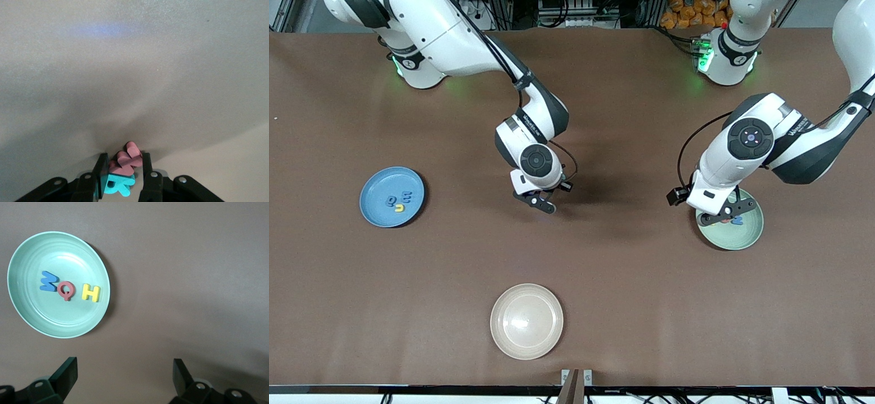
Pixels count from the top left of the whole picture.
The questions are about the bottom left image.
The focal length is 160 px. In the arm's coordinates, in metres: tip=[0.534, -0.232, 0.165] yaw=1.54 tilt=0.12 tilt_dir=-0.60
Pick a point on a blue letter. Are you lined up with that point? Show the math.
Blue letter: pixel (48, 281)
Spot straight below the gripper: (136, 319)
Gap right in the picture ≈ -0.171 m
Gap up in the picture ≈ 0.079 m
Picture right, in the arm's axes = (cos(yaw), sin(yaw)) = (cos(1.54), sin(1.54)) = (0.031, 1.000)
Picture up, in the arm's axes = (-sin(yaw), cos(yaw)) = (-1.000, 0.031)
Move = gap right × picture right + gap up × picture up = -0.171 × (0.031, 1.000) + 0.079 × (-1.000, 0.031) = (-0.084, -0.169) m
New position = tip + move = (0.534, -0.232) + (-0.084, -0.169) = (0.450, -0.401) m
Length of the move = √((-0.084)² + (-0.169)²) = 0.189 m
Lined up (within 0.02 m)? 0.189 ≥ 0.02, so no
